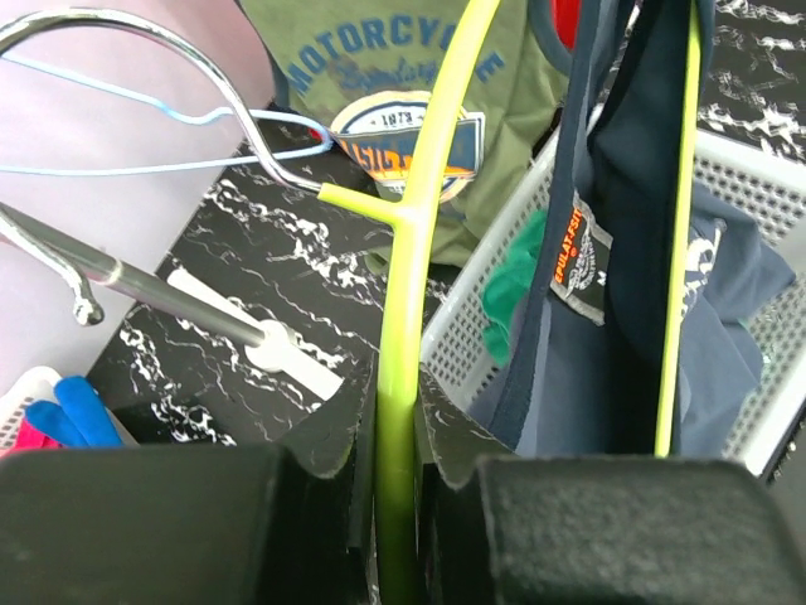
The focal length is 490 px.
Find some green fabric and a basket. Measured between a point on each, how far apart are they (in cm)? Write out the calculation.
Green fabric: pixel (510, 280), depth ≈ 46.2 cm
Basket: pixel (762, 183), depth ≈ 41.0 cm
Difference across the image ≈ 21.8 cm
Depth difference = 46.2 - 41.0 = 5.2 cm
Distance = √(difference across the image² + depth difference²) = √(21.8² + 5.2²) = 22.4 cm
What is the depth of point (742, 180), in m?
0.42
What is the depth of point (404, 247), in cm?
11.5
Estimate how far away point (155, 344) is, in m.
0.67
